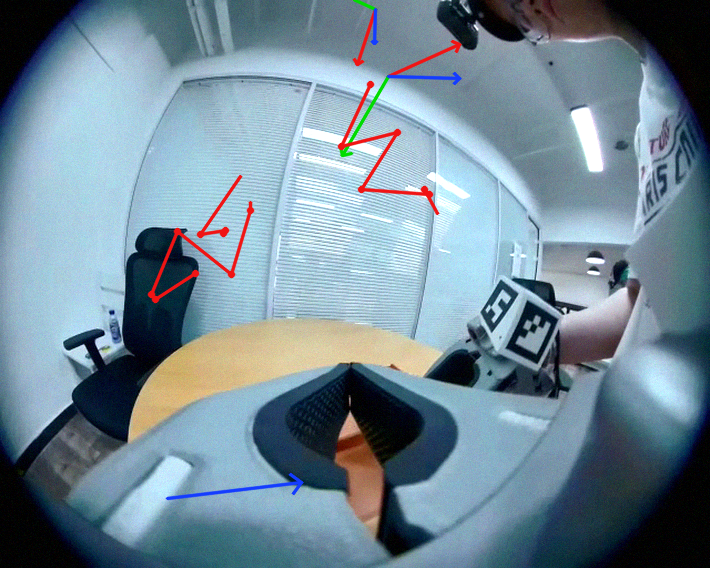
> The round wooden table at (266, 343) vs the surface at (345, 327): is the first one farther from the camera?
No
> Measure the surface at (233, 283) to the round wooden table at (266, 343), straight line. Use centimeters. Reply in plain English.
The Euclidean distance from the surface at (233, 283) to the round wooden table at (266, 343) measures 53.1 cm.
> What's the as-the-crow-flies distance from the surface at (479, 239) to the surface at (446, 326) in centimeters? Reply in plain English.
Straight-line distance, the surface at (479, 239) to the surface at (446, 326): 97.0 cm.
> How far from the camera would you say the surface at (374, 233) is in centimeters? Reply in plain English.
From where the picture was taken, the surface at (374, 233) is about 109.5 cm away.
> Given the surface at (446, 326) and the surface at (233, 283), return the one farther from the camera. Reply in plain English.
Of the surface at (446, 326) and the surface at (233, 283), the one farther from the camera is the surface at (446, 326).
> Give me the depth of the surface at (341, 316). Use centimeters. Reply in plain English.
Along the camera's viewing axis, the surface at (341, 316) is 108.9 cm out.
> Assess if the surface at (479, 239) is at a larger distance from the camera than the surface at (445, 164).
Yes
